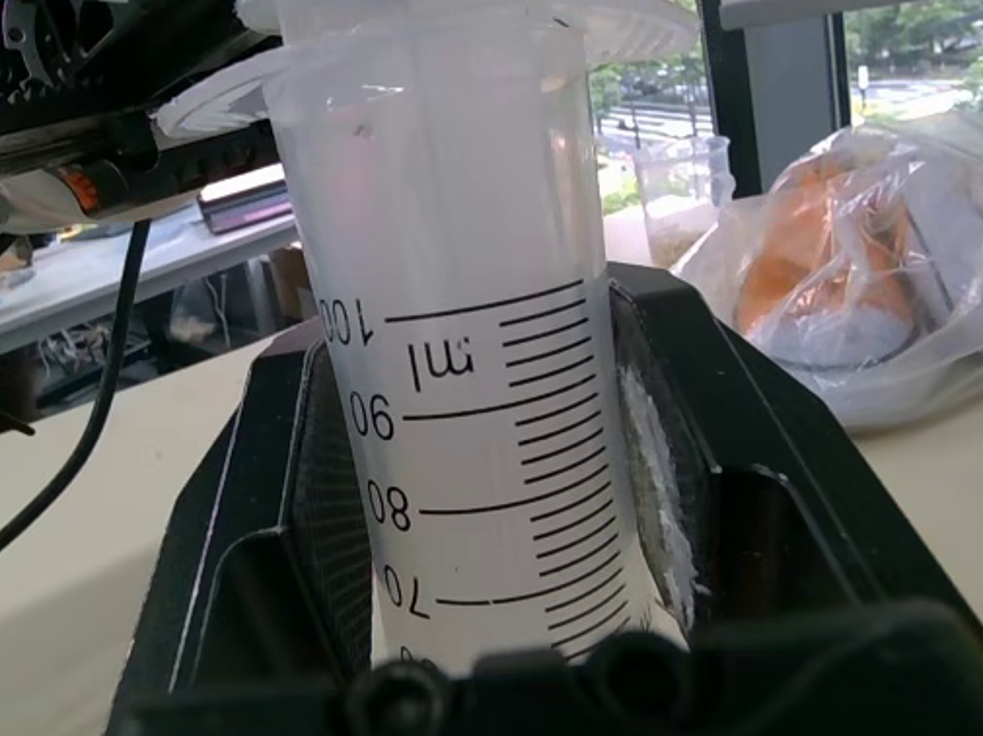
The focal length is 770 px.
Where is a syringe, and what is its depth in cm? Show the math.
Pixel: (464, 404)
Endpoints: (324, 327), (606, 267)
Size in the image = √((606 - 324)² + (327 - 267)²) = 288 px
Physical size ≈ 3.1 cm
Distance = focal length · physical size / size in the image = 770 · 3.1 / 288 = 8.3 cm
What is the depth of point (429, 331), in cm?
7.5
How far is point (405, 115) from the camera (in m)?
0.07
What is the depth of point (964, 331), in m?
0.30
